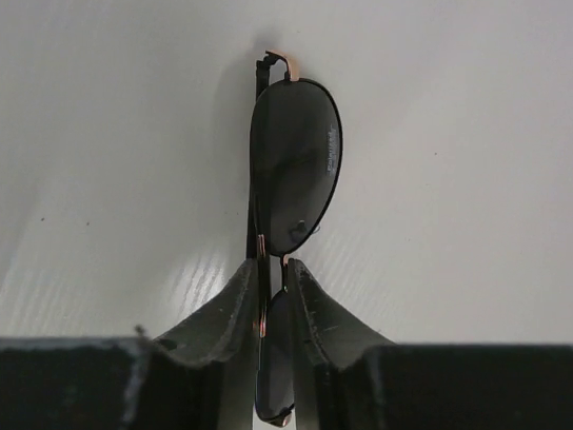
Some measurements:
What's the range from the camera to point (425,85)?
Seen from the camera, point (425,85) lies at a depth of 18.0 cm.
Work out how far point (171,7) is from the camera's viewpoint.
The range from the camera to point (171,7) is 13.8 cm.
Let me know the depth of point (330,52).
Point (330,52) sits 16.1 cm from the camera.
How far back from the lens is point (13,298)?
The distance between the lens and point (13,298) is 14.6 cm.
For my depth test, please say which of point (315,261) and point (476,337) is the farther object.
Of point (315,261) and point (476,337), the camera is farther from point (476,337).
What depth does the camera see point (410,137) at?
The range from the camera to point (410,137) is 18.4 cm.
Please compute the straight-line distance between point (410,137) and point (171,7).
Measured point to point, point (410,137) and point (171,7) are 11.0 cm apart.
